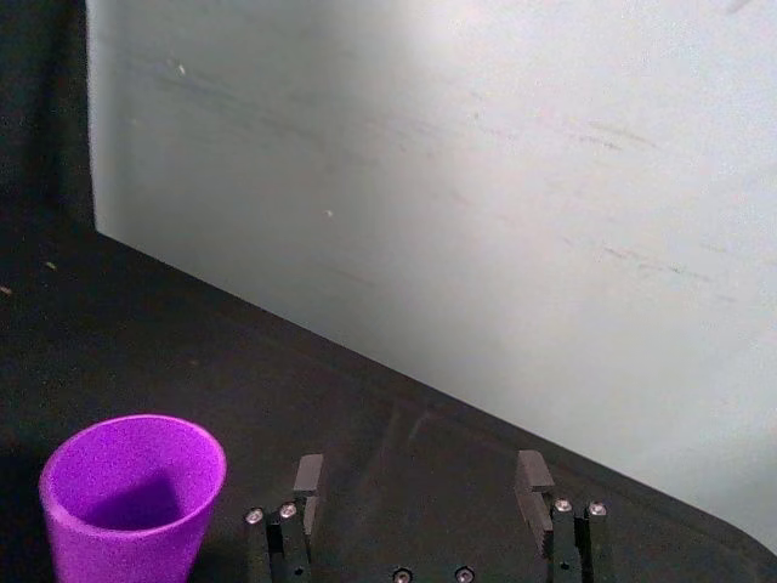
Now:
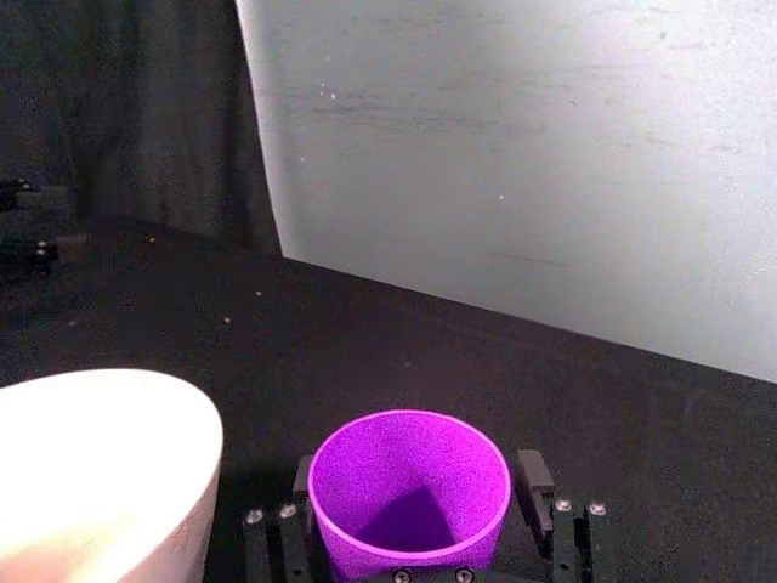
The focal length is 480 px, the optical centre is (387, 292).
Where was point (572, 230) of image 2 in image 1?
[383, 256]
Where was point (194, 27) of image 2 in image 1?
out of view
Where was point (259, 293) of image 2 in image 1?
[51, 265]
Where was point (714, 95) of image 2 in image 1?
[503, 175]
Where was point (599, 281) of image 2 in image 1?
[397, 305]
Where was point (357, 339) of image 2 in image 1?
[151, 331]
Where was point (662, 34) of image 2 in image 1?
[476, 115]
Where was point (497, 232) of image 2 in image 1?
[319, 244]
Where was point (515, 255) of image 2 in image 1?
[332, 268]
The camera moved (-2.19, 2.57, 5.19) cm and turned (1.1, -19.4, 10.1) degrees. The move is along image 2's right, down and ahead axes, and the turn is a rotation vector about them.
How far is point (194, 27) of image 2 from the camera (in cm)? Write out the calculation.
Same point in image 1: out of view, so can't triangulate
Depth by eye ~ 80.0 cm
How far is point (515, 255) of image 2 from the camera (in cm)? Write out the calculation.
Same point in image 1: (332, 268)
Lens distortion: small
With the camera's turn undone = (332, 268) rotated by (-1.1, 19.4, -10.1) degrees = (493, 273)
Parallax in x = 493 - 515 = -22 px
Pixels from centre = 493 - 387 = 106 px
Depth = (focal length * move right - pixels from centre * move ahead) / parallax = (480 * (-2.19) - 106 * 5.19) / (-22) = (-1051.2 - 550.14) / (-22) = -1601.34 / (-22) = 72.8 cm
